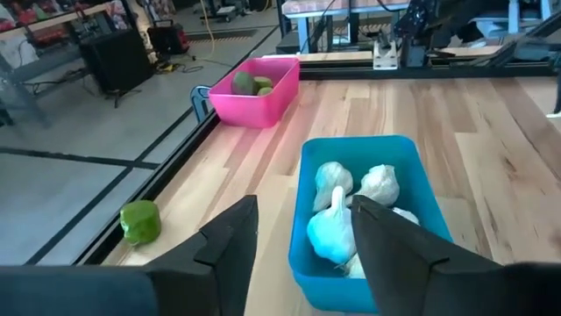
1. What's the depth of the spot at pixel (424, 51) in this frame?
approx. 22.3in
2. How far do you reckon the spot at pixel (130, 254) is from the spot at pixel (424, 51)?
approx. 24.3in
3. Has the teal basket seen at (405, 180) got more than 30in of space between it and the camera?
no
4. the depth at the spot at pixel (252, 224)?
approx. 3.5in
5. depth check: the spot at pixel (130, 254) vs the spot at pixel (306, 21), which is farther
the spot at pixel (306, 21)
